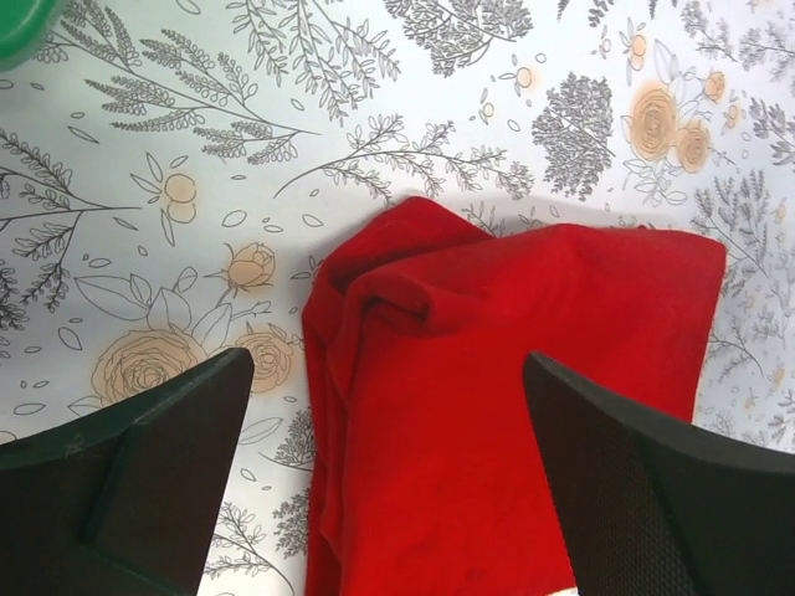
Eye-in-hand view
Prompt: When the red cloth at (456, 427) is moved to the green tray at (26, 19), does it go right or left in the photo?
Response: left

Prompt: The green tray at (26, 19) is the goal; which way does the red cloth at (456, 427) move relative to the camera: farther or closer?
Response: closer

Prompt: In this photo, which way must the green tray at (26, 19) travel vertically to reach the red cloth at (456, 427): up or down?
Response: down

